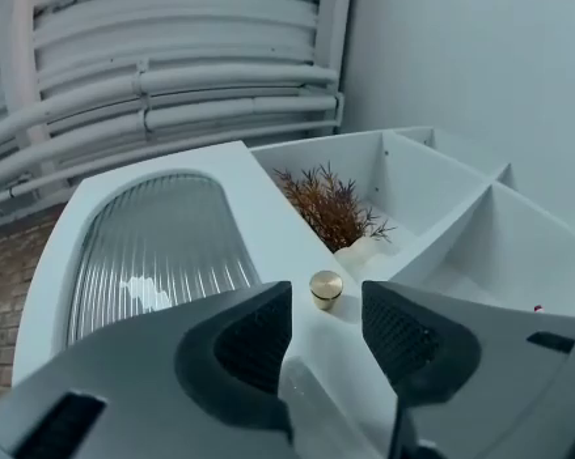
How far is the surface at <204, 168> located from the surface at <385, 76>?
108.4 cm.
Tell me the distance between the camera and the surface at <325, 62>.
99.5 cm.
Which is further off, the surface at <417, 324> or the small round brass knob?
The small round brass knob.
